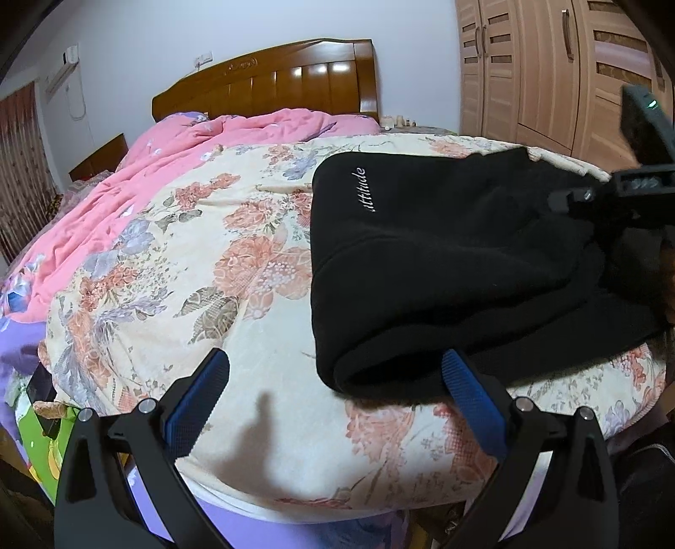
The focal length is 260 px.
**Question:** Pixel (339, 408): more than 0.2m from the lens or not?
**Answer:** No.

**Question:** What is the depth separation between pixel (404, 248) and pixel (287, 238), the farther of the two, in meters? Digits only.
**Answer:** 0.118

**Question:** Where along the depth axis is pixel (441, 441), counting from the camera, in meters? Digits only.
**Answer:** 0.108

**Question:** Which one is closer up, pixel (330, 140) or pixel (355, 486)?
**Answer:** pixel (355, 486)

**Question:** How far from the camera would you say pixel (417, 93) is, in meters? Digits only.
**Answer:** 1.413

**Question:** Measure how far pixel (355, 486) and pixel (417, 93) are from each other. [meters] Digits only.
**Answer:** 1.996

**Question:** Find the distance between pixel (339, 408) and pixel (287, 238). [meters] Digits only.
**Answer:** 0.165

